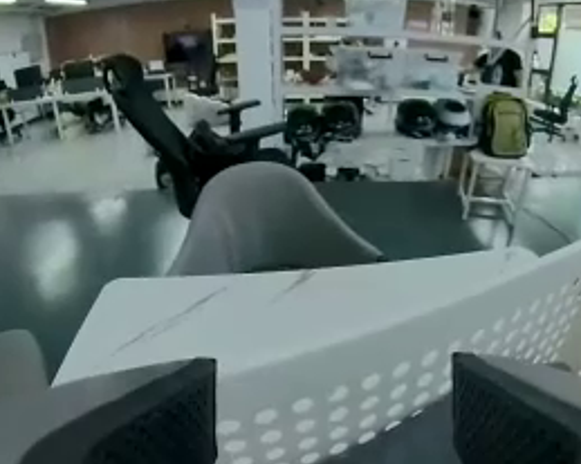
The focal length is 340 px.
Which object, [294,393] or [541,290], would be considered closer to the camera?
[294,393]

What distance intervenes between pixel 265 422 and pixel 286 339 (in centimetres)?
27.7

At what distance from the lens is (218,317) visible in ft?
1.47

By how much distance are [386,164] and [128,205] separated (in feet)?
7.44

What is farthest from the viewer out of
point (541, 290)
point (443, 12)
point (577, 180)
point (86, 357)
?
point (577, 180)

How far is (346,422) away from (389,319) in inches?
2.35

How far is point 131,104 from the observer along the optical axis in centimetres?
123.7

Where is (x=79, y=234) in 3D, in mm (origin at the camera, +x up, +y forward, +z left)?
(-45, 2437, 1606)

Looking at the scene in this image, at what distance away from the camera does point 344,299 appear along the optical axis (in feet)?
1.53

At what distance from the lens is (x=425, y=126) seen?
2.41 m

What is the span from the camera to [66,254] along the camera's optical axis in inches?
86.39

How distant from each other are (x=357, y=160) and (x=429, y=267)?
2455 mm

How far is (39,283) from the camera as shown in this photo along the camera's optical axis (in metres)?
1.91

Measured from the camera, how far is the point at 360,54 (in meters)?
2.09

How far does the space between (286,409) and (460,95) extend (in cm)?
265.4

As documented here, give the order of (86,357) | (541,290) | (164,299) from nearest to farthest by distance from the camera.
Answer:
(541,290) < (86,357) < (164,299)

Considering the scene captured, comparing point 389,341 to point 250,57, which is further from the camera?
point 250,57

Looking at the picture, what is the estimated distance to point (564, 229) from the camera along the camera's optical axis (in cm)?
203.1

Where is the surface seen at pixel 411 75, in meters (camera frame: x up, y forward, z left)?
(1.115, 2.139, -0.848)

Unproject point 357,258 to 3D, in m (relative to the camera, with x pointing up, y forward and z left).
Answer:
(-0.064, 0.777, -0.155)

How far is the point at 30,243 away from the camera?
2.33 m

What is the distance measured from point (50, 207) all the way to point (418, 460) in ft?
11.72

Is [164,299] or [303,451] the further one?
[164,299]
